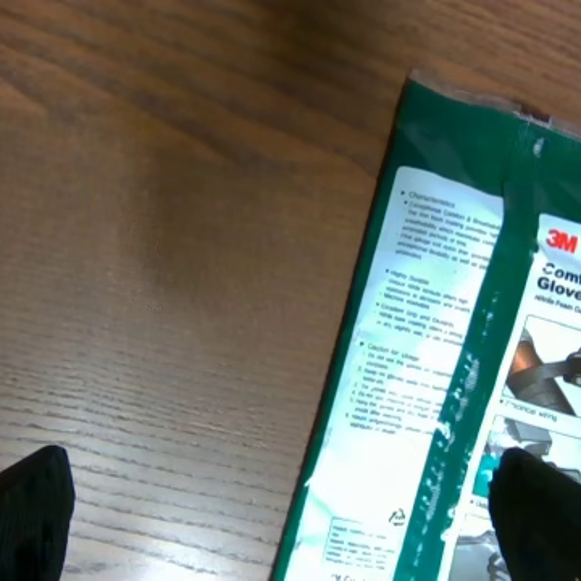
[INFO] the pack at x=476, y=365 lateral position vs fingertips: 4 inches to the right
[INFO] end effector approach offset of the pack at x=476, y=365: 5 inches
